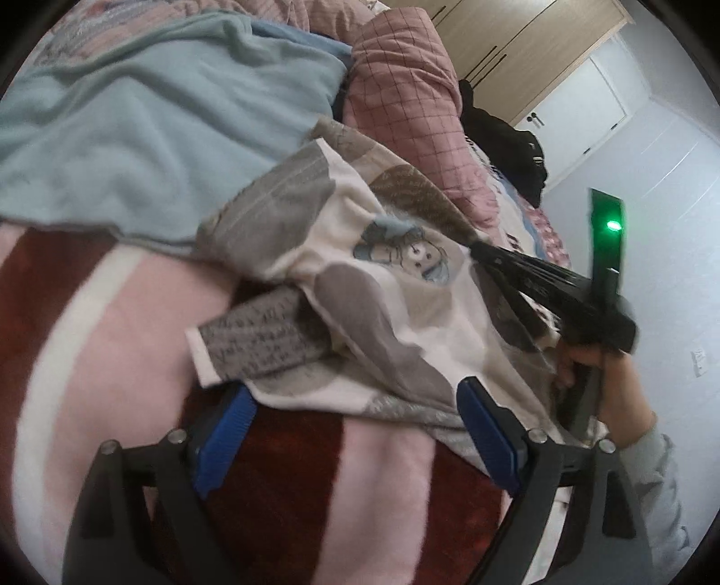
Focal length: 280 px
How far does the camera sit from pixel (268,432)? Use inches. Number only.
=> 4.1
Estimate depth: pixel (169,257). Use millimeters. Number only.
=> 114
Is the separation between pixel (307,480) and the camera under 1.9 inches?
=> no
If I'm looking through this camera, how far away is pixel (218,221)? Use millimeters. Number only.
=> 110
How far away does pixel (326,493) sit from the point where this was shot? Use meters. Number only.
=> 0.102
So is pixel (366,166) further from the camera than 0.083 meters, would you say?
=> yes
